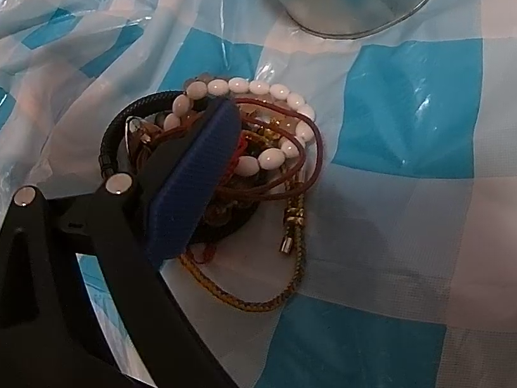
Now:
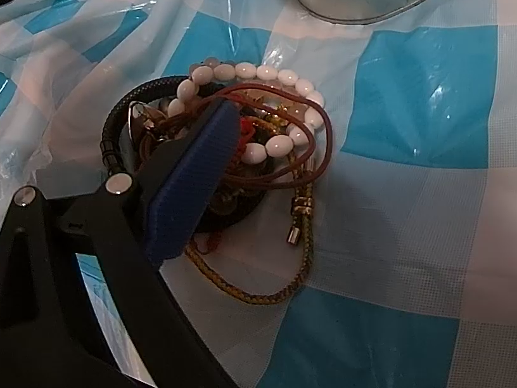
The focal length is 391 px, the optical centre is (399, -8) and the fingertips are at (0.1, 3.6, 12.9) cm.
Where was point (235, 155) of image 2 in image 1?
[229, 168]
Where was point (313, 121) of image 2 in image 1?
[304, 134]
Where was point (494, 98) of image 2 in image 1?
[479, 110]
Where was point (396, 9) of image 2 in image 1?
[384, 23]
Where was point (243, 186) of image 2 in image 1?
[237, 197]
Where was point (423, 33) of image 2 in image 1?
[410, 47]
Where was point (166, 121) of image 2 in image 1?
[162, 135]
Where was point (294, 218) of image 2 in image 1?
[287, 228]
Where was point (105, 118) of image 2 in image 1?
[103, 133]
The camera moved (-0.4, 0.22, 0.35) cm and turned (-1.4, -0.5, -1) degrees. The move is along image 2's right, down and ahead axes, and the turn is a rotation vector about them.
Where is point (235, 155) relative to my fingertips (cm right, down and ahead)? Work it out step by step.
Match in image 1: (229, 168)
Lens distortion: too large to triangulate
Depth ≈ 11.8 cm
Right of the camera ≈ -5.6 cm
Down from the camera ≈ 5.6 cm
From the fingertips = (right, down, depth) - fingertips = (-5.6, 5.6, 11.8) - (0.1, 3.6, 12.9) = (-5.7, 2.0, -1.1) cm
Between the fingers? no
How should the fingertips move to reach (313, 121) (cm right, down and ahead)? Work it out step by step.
Match in image 1: (304, 134)
Lens distortion: too large to triangulate
Depth ≈ 13.3 cm
Right of the camera ≈ -3.1 cm
Down from the camera ≈ 4.6 cm
From the fingertips = (right, down, depth) - fingertips = (-3.1, 4.6, 13.3) - (0.1, 3.6, 12.9) = (-3.2, 1.0, 0.4) cm
Between the fingers? maybe
